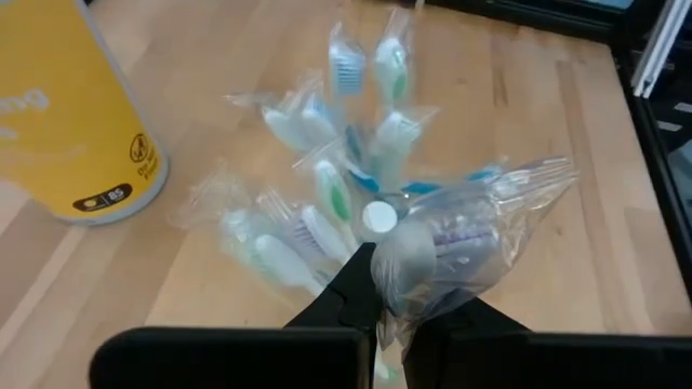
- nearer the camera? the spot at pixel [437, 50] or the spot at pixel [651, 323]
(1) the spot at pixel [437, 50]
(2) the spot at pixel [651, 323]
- 2
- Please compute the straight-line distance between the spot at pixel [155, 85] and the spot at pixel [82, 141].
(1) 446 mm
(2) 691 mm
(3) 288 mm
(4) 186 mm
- 4
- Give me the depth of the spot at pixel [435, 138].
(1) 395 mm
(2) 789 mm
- 1
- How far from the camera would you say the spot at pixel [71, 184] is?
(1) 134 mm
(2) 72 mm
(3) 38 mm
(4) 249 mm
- 4
